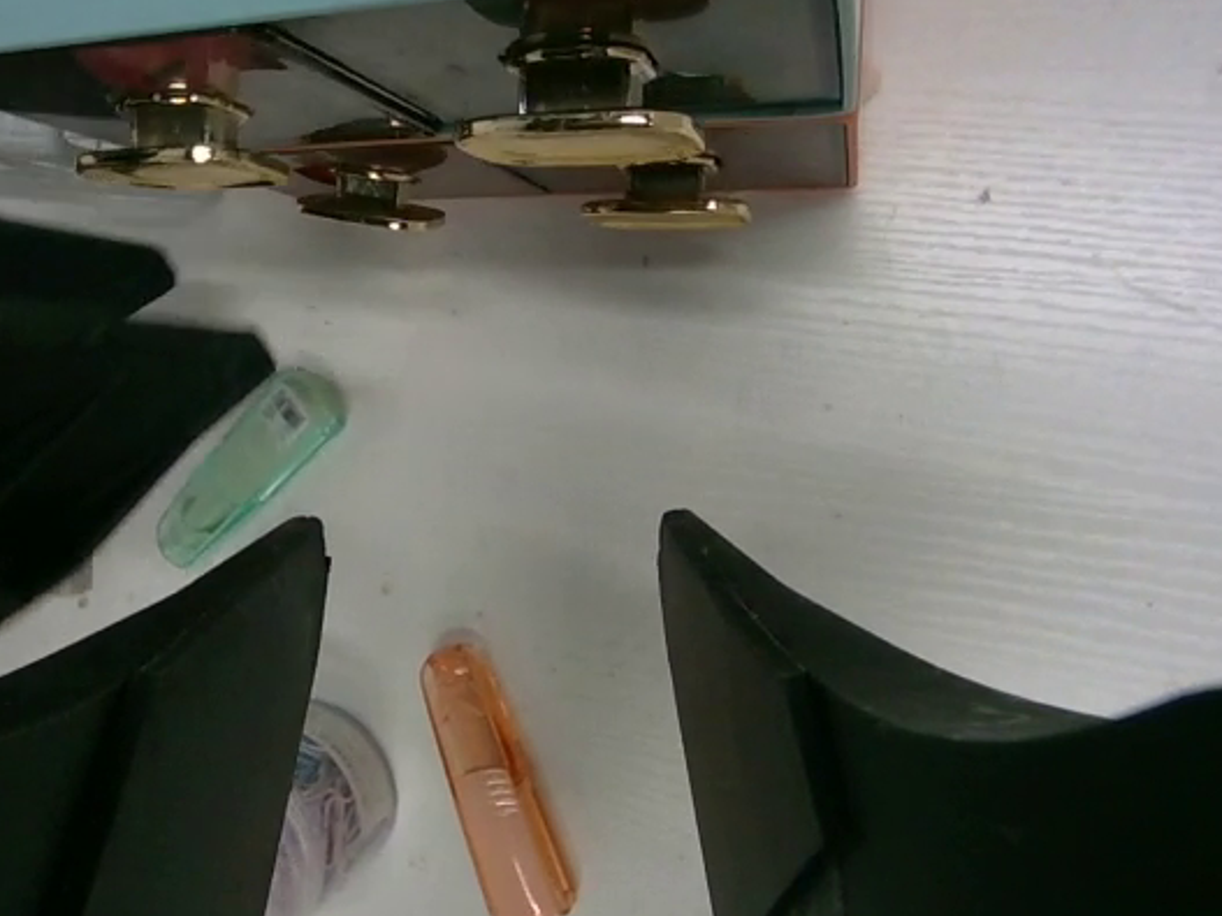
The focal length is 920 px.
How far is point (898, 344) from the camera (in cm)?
23.6
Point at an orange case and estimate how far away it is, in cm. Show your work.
Position in the image: (499, 812)
Edges: (453, 798), (534, 771)
Span in the image = sqrt((534 - 453)^2 + (798 - 771)^2) = 85 px
Physical span: about 2.6 cm
Depth = focal length * physical span / span in the image = 920 * 2.6 / 85 = 28.1 cm
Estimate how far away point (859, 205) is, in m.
0.238
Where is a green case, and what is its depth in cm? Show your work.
Position in the image: (246, 464)
Edges: (220, 439), (274, 493)
Span in the image = sqrt((274 - 220)^2 + (493 - 439)^2) = 76 px
Physical span: about 2.5 cm
Depth = focal length * physical span / span in the image = 920 * 2.5 / 76 = 30.3 cm
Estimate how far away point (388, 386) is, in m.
0.289
